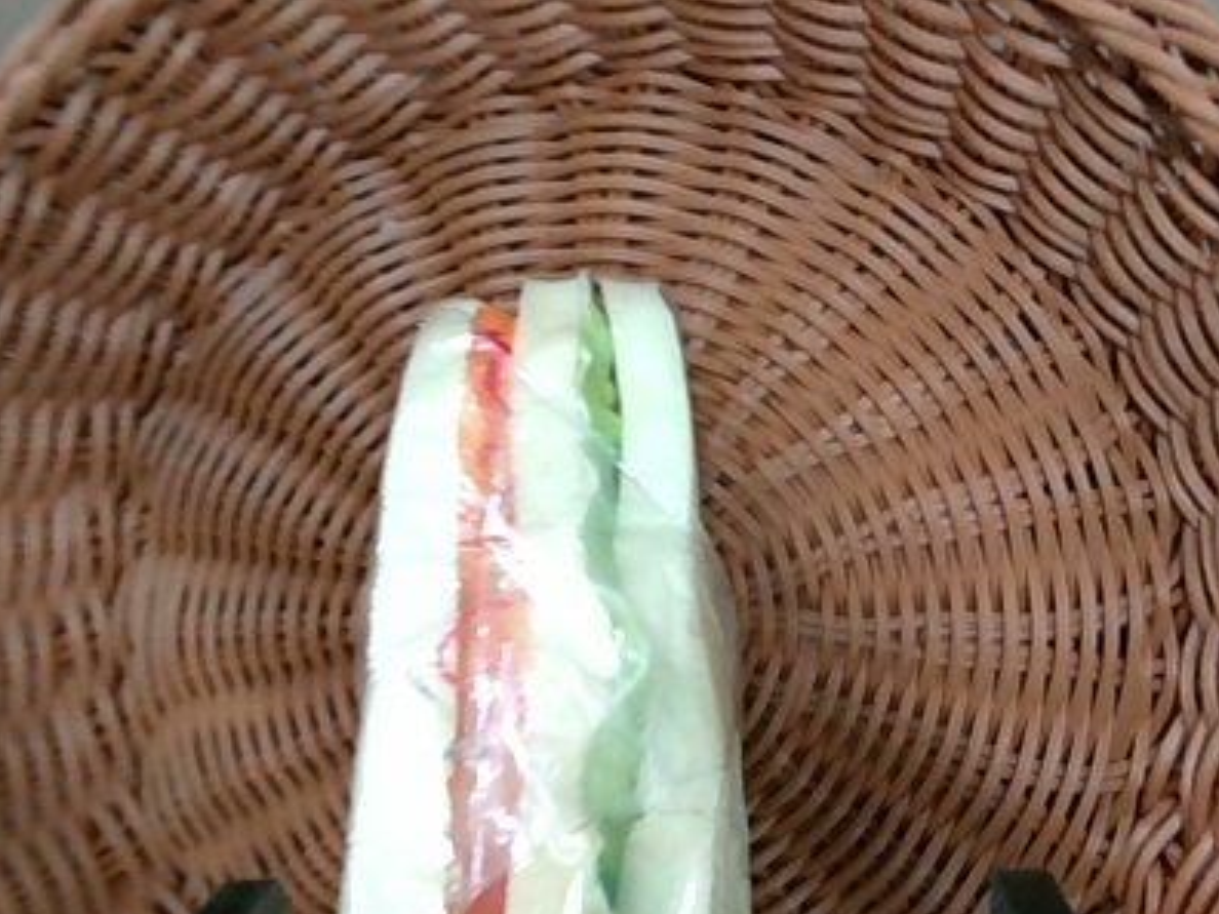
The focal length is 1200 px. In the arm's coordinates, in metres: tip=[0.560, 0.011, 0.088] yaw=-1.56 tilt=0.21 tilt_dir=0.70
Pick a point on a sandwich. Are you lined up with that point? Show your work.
Sandwich: pixel (543, 749)
Going straight down, the gripper lands at: (631, 837)
Gap right in the image ≈ -0.009 m
Gap up in the image ≈ 0.015 m
Image right, in the arm's axes = (cos(yaw), sin(yaw)) = (cos(-1.56), sin(-1.56)) = (0.011, -1.000)
Image up, in the arm's axes = (-sin(yaw), cos(yaw)) = (1.000, 0.011)
Move = gap right × image right + gap up × image up = -0.009 × (0.011, -1.000) + 0.015 × (1.000, 0.011) = (0.015, 0.009) m
Goal = tip + move = (0.560, 0.011) + (0.015, 0.009) = (0.575, 0.020) m
Distance to move = √(0.015² + 0.009²) = 0.017 m
Lined up (within 0.02 m)? 0.017 < 0.02, so yes
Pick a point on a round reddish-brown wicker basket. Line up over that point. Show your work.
Round reddish-brown wicker basket: pixel (1112, 404)
Going straight down, the gripper lands at: (631, 837)
Gap right in the image ≈ 0.079 m
Gap up in the image ≈ 0.060 m
Image right, in the arm's axes = (cos(yaw), sin(yaw)) = (cos(-1.56), sin(-1.56)) = (0.011, -1.000)
Image up, in the arm's axes = (-sin(yaw), cos(yaw)) = (1.000, 0.011)
Move = gap right × image right + gap up × image up = 0.079 × (0.011, -1.000) + 0.060 × (1.000, 0.011) = (0.061, -0.078) m
Goal = tip + move = (0.560, 0.011) + (0.061, -0.078) = (0.621, -0.067) m
Distance to move = √(0.061² + (-0.078)²) = 0.099 m
Already lined up (within 0.02 m)? 0.099 ≥ 0.02, so no
